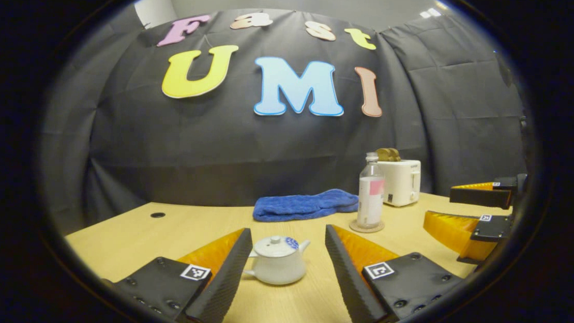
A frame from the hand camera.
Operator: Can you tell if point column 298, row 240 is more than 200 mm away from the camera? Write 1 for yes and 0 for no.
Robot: 1
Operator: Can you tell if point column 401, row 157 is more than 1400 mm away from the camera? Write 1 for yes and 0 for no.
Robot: 0
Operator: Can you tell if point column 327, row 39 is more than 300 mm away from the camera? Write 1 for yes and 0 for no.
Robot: 1
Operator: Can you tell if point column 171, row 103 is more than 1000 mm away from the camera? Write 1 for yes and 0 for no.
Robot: 0
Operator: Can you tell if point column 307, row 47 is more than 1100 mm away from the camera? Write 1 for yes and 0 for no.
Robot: 0
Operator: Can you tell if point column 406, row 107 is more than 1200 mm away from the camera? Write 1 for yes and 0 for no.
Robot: 0
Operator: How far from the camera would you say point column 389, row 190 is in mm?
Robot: 486 mm
